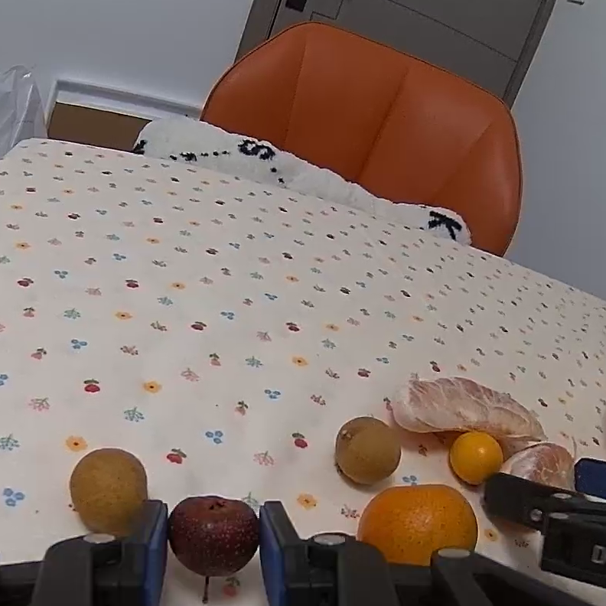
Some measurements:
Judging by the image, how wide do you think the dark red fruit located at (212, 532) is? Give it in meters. Probably around 0.024 meters.
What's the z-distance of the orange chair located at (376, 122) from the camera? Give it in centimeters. Looks like 78.1 centimeters.
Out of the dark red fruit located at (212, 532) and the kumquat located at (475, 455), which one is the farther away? The kumquat lies farther out.
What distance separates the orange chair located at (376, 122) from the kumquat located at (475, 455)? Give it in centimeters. I get 70.1 centimeters.
